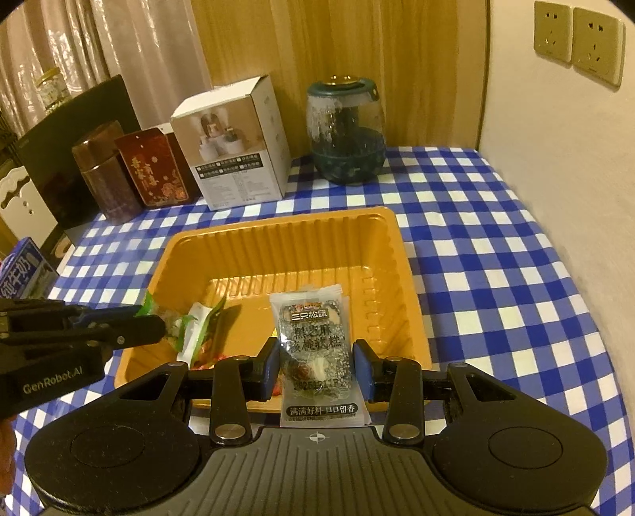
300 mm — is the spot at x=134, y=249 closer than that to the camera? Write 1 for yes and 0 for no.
0
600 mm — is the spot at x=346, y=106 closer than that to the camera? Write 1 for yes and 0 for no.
1
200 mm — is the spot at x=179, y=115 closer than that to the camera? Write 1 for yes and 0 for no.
0
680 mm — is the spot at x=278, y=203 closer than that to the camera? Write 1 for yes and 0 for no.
1
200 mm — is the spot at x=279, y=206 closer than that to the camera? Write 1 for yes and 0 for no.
0
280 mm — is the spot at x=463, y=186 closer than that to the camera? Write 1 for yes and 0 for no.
0
